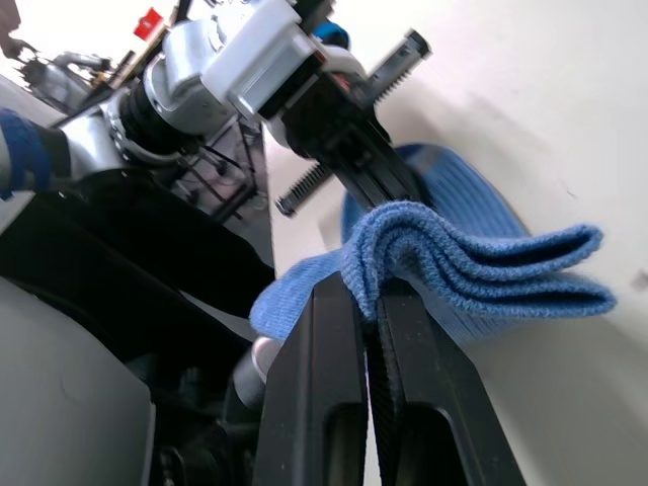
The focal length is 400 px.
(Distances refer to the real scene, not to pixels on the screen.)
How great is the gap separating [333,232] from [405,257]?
0.166 m

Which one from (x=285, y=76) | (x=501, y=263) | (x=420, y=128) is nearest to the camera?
(x=501, y=263)

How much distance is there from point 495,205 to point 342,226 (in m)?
0.092

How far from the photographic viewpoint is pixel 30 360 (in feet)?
0.659

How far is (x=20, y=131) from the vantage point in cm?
27.1

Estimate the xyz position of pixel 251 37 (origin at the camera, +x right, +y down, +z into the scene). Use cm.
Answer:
(-2.9, -8.1, 15.6)

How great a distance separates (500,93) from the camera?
21.9 cm

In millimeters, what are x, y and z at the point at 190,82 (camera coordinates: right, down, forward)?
(-84, -101, 248)

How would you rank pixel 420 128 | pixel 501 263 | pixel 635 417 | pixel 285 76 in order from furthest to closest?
pixel 420 128
pixel 285 76
pixel 635 417
pixel 501 263

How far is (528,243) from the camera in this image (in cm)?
8.4

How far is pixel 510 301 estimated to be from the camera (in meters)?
0.086

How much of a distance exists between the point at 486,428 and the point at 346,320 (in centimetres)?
2.8

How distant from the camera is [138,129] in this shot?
29.7 cm

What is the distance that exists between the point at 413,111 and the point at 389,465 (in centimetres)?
24.0

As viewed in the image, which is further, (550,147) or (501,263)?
(550,147)

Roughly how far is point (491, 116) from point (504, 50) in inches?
2.15

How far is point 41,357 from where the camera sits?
20.7 cm

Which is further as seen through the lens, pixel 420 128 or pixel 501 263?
pixel 420 128

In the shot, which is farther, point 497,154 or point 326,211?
point 326,211

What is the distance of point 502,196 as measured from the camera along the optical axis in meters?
0.184

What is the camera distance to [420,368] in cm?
6.2

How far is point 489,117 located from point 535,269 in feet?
0.525

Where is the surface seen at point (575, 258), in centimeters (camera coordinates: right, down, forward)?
(5.1, 0.3, 7.9)
